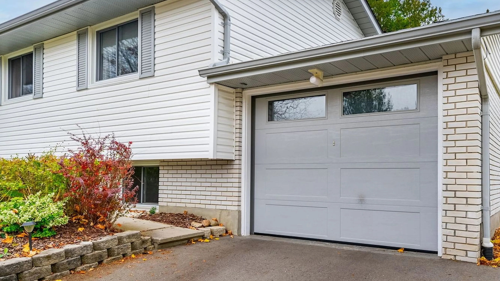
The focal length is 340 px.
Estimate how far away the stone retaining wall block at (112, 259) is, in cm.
433.2
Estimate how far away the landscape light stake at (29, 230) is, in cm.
361.3
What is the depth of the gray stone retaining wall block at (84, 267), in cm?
400.4
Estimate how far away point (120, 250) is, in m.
4.434
